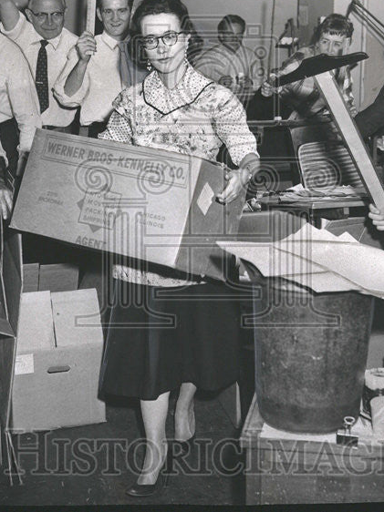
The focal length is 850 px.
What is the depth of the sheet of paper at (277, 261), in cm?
246.3
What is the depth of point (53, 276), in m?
4.03
